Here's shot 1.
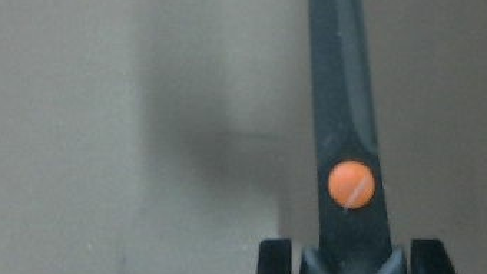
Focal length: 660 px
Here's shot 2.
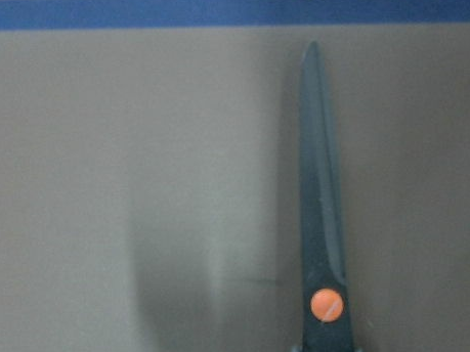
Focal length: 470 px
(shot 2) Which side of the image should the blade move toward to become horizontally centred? left
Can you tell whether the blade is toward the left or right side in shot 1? right
